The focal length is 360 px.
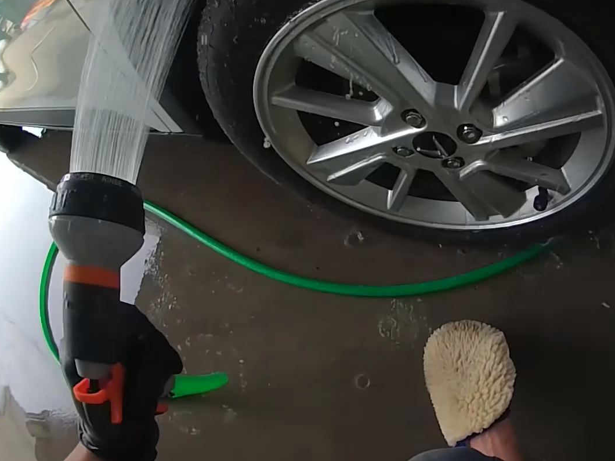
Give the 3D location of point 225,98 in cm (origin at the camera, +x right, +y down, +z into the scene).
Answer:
(-10.7, -16.5, 42.4)

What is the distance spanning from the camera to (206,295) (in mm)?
790

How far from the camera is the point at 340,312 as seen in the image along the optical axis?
2.274 feet

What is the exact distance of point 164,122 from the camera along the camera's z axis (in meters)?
0.58

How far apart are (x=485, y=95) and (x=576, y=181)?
188 mm

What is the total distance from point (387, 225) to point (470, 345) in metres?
0.31

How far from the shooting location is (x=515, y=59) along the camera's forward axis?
0.31m

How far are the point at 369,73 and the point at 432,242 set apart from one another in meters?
0.41

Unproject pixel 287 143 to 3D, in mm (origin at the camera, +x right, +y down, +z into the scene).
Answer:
(-31, -127, 515)

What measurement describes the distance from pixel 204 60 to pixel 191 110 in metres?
0.14

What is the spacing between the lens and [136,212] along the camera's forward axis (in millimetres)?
179

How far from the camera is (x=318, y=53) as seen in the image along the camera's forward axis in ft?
1.10

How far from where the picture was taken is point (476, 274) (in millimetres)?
616

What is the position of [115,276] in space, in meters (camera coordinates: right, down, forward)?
(-0.104, 0.028, 0.174)

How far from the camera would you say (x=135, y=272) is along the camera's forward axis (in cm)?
88.5

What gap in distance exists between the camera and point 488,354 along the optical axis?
46.1 centimetres
